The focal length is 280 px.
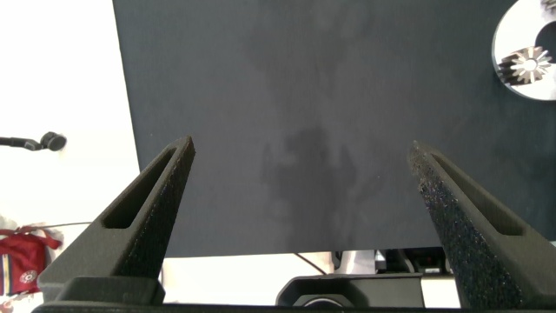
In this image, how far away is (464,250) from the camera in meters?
0.086

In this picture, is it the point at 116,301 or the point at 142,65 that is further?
the point at 142,65

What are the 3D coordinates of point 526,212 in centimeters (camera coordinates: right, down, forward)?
(33.8, 7.7, 38.0)

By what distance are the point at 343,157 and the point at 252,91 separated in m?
0.160

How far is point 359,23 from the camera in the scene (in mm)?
376

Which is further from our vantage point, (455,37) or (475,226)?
(455,37)

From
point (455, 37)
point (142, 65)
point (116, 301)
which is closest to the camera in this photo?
point (116, 301)

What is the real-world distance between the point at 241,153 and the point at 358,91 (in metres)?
0.186

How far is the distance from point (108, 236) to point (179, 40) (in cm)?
39.2

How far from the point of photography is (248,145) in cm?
41.2

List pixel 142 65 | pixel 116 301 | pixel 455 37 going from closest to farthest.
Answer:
pixel 116 301 < pixel 455 37 < pixel 142 65

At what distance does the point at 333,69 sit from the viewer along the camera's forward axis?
387 mm

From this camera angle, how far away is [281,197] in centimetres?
41.7

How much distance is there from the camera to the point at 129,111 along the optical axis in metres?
0.427

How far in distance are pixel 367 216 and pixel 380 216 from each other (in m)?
0.017

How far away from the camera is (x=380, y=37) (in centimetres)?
37.5

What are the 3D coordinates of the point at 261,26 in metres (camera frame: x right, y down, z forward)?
(-0.023, -0.180, 0.390)

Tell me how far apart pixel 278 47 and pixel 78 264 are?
37.1 cm

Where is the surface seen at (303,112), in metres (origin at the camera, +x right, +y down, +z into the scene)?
(0.036, -0.061, 0.398)

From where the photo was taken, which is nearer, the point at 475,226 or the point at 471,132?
the point at 475,226

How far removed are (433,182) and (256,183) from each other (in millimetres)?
327

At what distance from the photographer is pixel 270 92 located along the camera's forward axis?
39.9 centimetres

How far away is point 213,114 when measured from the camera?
1.350ft
